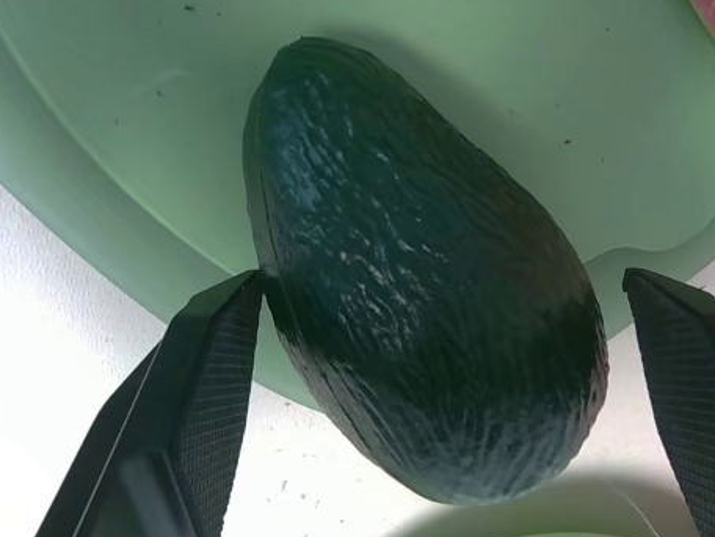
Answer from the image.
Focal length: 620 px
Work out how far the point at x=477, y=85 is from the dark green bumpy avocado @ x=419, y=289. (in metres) 0.062 m
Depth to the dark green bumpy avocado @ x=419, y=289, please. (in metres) 0.099 m
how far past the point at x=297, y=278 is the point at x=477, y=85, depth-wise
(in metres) 0.031 m
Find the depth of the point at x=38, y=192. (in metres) 0.136 m
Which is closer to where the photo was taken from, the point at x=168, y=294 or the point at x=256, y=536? the point at x=168, y=294
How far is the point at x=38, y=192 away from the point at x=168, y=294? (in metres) 0.035 m
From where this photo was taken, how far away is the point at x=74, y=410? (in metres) 0.157 m
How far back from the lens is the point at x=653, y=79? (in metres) 0.144 m
